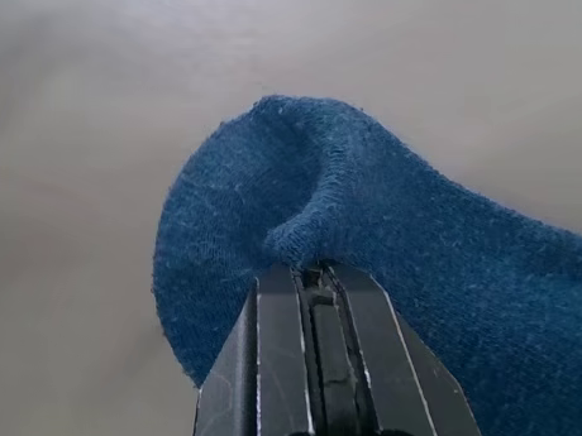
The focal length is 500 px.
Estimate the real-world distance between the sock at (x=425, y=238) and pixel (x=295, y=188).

About 3.2 cm

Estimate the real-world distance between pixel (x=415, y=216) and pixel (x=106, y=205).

About 11.6 cm

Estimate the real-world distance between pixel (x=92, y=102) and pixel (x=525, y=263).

About 18.5 cm

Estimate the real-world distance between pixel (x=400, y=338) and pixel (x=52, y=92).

About 21.8 cm

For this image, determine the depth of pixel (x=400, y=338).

About 7.1 cm

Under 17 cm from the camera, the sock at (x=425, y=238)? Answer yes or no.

Yes

